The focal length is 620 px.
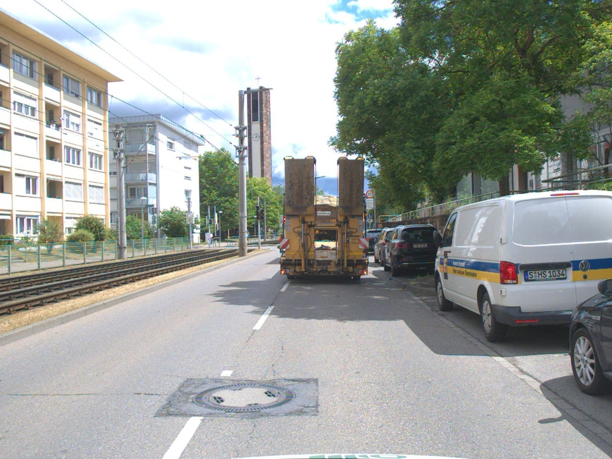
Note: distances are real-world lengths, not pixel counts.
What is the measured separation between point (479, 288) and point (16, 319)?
8719 millimetres

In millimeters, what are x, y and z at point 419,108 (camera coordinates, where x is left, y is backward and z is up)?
(-2565, -13819, 2604)

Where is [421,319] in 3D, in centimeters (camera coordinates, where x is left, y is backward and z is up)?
(-201, -1070, -150)

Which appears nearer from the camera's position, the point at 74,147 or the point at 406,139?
the point at 406,139

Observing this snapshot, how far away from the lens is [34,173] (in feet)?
144

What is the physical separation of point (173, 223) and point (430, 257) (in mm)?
51582

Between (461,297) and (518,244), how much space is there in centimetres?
285

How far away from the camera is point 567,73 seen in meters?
12.7

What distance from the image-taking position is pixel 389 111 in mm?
14295

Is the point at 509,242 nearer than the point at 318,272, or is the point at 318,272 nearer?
the point at 509,242

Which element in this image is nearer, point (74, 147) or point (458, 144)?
point (458, 144)

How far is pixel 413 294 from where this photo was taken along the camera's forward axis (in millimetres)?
14871

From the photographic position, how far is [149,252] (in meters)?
43.4

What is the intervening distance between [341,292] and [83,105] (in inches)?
1642

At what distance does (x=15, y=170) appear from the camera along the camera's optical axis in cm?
4120

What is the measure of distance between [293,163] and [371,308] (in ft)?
19.7

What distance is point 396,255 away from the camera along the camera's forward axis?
2017 cm

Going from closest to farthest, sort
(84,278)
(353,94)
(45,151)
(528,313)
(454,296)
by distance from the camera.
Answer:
1. (528,313)
2. (454,296)
3. (353,94)
4. (84,278)
5. (45,151)

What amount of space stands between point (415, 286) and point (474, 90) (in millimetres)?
4906

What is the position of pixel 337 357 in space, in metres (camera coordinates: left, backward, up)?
(-0.39, -7.57, -1.50)

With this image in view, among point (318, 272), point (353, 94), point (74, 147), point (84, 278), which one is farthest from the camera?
point (74, 147)

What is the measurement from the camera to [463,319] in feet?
35.0

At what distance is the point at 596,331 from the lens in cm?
564
